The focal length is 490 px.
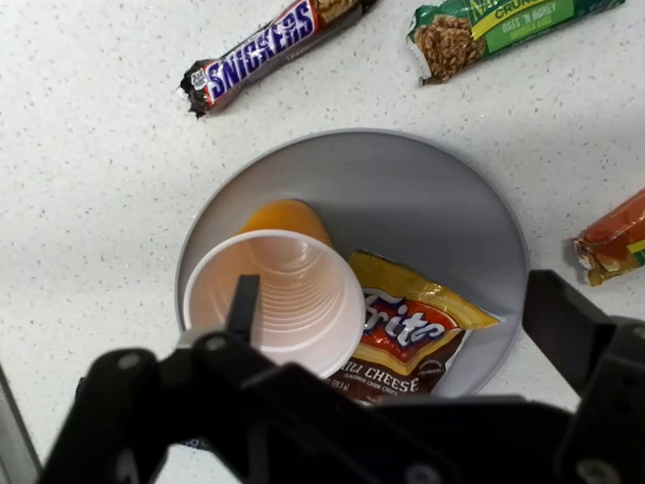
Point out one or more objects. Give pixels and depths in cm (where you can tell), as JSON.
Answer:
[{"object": "cup", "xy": [324, 323]}, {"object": "bag", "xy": [405, 330], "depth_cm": 35.9}]

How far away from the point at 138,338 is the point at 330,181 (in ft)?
0.656

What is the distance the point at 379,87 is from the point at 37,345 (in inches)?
13.09

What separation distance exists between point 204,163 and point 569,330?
0.870 feet

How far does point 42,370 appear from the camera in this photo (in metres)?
0.397

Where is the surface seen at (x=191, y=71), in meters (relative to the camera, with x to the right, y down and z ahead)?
(-0.080, -0.104, 0.296)

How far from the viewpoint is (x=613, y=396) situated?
0.086 metres

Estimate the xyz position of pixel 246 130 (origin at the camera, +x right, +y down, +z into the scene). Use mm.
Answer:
(-53, -76, 333)

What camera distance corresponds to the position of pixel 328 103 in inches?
13.00

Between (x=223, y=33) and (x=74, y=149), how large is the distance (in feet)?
0.427

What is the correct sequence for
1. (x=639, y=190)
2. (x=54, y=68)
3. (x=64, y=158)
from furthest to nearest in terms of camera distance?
(x=639, y=190) → (x=64, y=158) → (x=54, y=68)

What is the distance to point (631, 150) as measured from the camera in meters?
0.355

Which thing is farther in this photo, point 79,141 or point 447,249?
point 447,249

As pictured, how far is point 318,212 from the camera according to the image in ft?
1.167

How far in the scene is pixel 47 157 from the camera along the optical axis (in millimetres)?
332

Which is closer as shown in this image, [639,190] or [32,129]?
[32,129]

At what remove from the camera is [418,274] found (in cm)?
35.9

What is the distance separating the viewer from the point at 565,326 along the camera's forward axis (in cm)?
13.7
